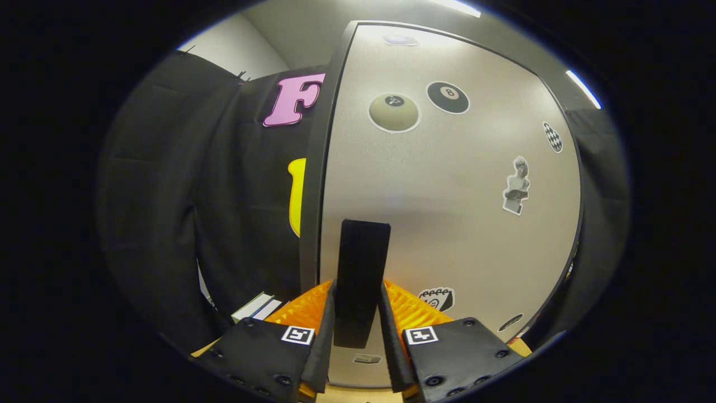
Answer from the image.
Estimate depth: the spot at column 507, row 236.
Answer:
That's 5.2 in.
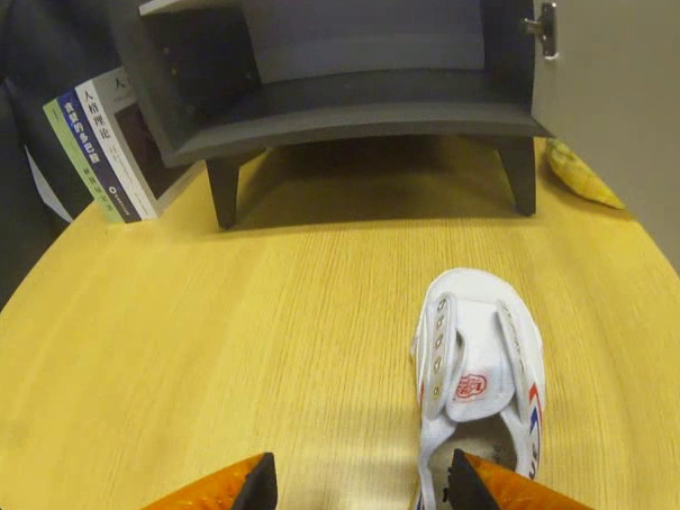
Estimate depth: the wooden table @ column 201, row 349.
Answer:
That's 11.5 in.
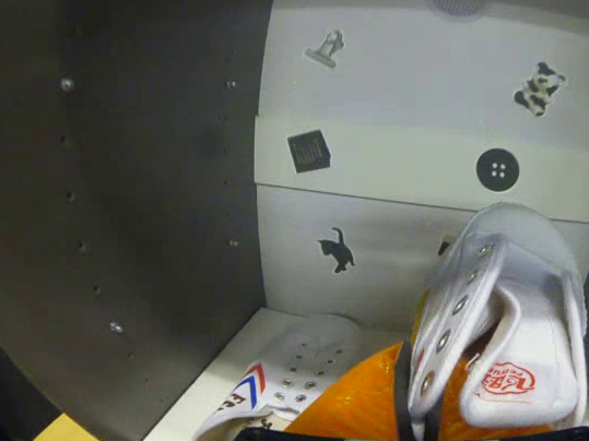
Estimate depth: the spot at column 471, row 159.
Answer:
That's 11.1 in.
